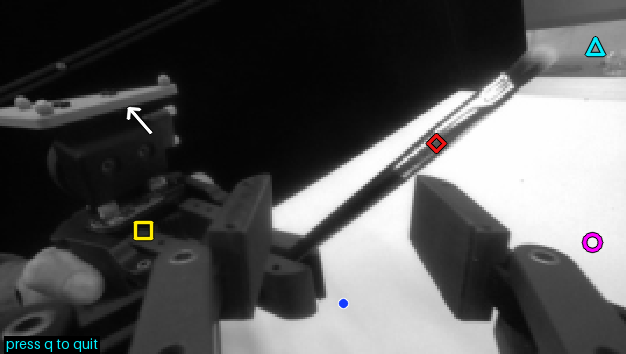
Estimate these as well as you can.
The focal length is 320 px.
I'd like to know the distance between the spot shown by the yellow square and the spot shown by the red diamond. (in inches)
approximately 5.4 inches
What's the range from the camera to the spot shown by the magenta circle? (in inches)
approximately 9.2 inches
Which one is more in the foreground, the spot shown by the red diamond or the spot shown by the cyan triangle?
the spot shown by the red diamond
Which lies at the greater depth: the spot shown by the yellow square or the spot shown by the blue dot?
the spot shown by the blue dot
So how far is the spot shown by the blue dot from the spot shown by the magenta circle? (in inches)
approximately 7.7 inches
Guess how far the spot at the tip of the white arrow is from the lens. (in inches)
approximately 6.5 inches
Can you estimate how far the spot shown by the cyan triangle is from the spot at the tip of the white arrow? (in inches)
approximately 97.3 inches
